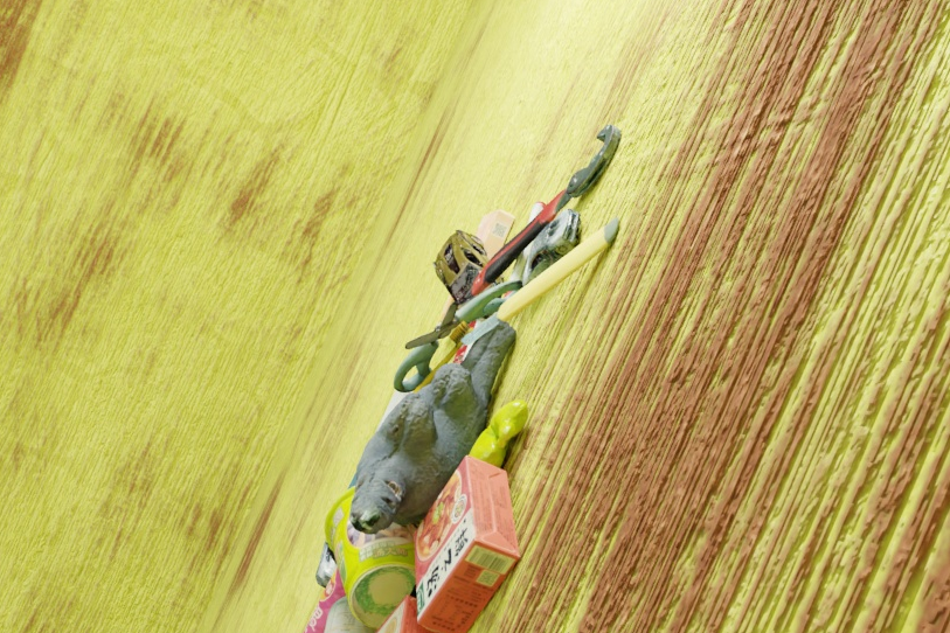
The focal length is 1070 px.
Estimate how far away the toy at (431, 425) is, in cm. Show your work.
Opposite edges: (505, 321), (360, 530)
Actual size across the line of sight ~ 24.2 cm
Apparent size = sqrt((505 - 360)**2 + (530 - 321)**2) = 254 px
Distance = focal length * actual size / apparent size = 1070 * 24.2 / 254 = 101.9 cm
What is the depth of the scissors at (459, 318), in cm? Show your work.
Opposite edges: (397, 391), (510, 280)
Actual size across the line of sight ~ 16.8 cm
Apparent size = sqrt((510 - 397)**2 + (391 - 280)**2) = 158 px
Distance = focal length * actual size / apparent size = 1070 * 16.8 / 158 = 113.8 cm
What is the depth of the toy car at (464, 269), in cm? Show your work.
Opposite edges: (470, 233), (445, 319)
Actual size across the line of sight ~ 11.1 cm
Apparent size = sqrt((470 - 445)**2 + (319 - 233)**2) = 90 px
Distance = focal length * actual size / apparent size = 1070 * 11.1 / 90 = 132.0 cm
